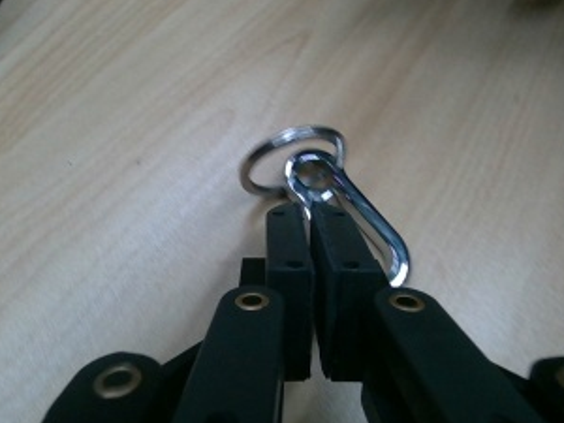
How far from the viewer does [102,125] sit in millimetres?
129

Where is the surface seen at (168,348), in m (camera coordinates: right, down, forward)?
(-0.028, 0.034, 0.099)

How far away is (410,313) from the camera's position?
0.225ft

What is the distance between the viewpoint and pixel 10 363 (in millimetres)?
94

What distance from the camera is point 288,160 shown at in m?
0.118

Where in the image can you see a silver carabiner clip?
(363, 220)

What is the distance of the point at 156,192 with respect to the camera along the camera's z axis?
0.119m

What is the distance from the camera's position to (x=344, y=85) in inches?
5.78

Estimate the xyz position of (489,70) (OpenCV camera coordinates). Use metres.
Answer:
(0.078, -0.053, 0.157)

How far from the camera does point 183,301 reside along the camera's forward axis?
0.343ft

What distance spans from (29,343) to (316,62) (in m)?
0.127

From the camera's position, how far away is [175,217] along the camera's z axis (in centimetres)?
11.6

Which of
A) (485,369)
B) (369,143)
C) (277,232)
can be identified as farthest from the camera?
(369,143)

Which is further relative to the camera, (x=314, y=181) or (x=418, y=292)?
(x=314, y=181)

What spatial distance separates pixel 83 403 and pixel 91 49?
13.3 centimetres

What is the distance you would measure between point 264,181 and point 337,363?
63mm

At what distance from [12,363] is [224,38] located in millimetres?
125

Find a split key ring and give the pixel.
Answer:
(271, 151)
